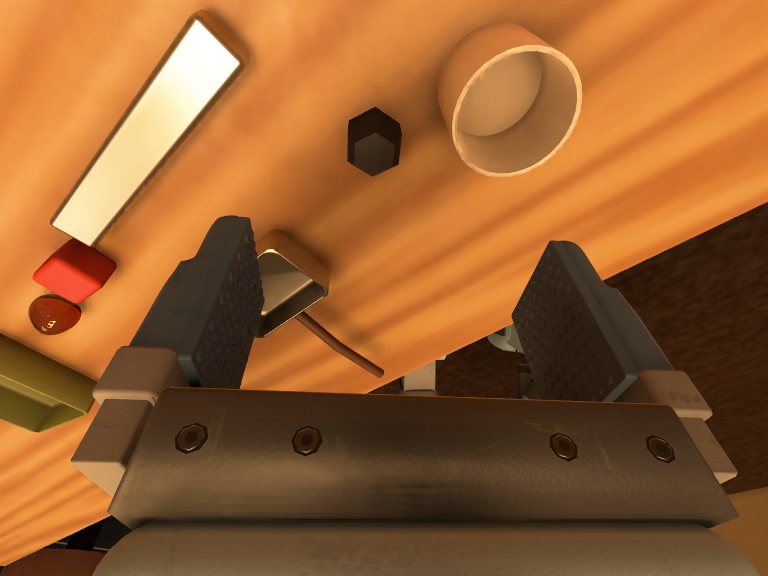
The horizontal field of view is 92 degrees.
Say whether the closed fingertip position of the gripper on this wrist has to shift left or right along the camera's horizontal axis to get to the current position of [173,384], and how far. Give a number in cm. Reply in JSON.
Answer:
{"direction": "left", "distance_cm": 4.7}

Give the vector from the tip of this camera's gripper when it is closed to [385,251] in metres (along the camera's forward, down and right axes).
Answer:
(0.165, -0.023, -0.004)

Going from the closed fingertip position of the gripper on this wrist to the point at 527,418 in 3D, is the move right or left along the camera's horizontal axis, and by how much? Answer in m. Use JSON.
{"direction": "right", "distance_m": 0.021}

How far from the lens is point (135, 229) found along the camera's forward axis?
0.902 ft

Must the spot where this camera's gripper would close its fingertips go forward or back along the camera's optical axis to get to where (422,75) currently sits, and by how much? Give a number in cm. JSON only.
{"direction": "forward", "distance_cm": 7.9}

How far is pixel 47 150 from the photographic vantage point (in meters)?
0.233

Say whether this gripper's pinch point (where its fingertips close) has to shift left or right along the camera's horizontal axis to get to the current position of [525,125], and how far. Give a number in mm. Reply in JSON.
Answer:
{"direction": "right", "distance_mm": 78}

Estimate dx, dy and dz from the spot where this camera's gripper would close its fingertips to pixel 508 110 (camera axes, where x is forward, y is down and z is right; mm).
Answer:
(90, -100, 69)

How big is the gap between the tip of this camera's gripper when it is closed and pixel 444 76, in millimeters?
130

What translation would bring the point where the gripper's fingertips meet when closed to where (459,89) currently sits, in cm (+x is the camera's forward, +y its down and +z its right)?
(4.1, -8.6, 3.0)

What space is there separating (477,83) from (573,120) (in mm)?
61

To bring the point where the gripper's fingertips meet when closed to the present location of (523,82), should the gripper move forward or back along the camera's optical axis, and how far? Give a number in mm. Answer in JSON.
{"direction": "forward", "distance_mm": 80}

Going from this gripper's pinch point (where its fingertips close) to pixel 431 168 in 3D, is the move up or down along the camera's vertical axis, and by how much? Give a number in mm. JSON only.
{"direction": "up", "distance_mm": 74}

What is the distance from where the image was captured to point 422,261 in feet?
1.000

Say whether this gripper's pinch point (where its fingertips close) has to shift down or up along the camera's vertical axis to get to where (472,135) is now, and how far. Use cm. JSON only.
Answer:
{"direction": "up", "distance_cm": 8.8}

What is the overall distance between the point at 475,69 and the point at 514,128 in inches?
2.79

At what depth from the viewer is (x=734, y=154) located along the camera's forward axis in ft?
0.815

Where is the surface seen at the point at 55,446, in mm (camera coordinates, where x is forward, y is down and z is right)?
(517, 219, -454)

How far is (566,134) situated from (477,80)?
0.202ft

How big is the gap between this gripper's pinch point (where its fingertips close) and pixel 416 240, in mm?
163
